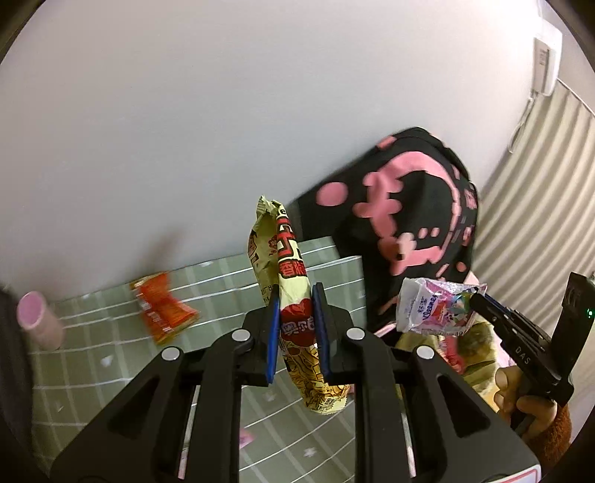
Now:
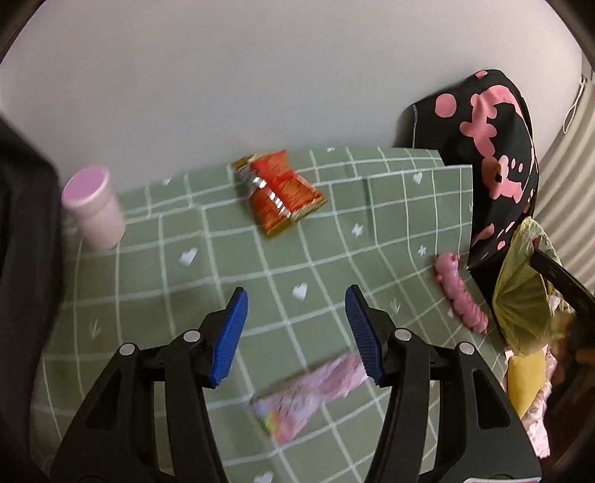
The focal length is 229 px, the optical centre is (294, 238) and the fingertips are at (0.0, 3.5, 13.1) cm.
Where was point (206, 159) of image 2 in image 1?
[111, 278]
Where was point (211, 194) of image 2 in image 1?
[117, 308]
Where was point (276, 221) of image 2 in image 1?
[162, 334]
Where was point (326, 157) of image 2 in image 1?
[204, 272]
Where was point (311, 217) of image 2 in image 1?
[193, 326]
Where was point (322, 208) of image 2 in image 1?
[200, 321]
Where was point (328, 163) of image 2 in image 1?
[205, 278]
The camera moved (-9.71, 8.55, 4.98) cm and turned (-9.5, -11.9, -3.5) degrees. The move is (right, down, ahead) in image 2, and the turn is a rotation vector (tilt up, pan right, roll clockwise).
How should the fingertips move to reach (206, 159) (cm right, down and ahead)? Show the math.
Same point in image 1: (111, 278)
Lens distortion: too large to triangulate
Estimated depth ≈ 22.1 cm
Right of the camera ≈ -9.4 cm
Down from the camera ≈ -8.4 cm
Offset = (right, down, depth) - fingertips = (-9.4, -8.4, 22.1) - (0.0, 3.5, 13.1) = (-9.4, -11.9, 9.0) cm
Between the fingers? no
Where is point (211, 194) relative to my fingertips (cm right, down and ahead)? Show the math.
Same point in image 1: (117, 308)
Lens distortion: too large to triangulate
Estimated depth ≈ 23.0 cm
Right of the camera ≈ -9.0 cm
Down from the camera ≈ -4.7 cm
Offset = (right, down, depth) - fingertips = (-9.0, -4.7, 23.0) - (0.0, 3.5, 13.1) = (-9.0, -8.2, 9.9) cm
Between the fingers? no
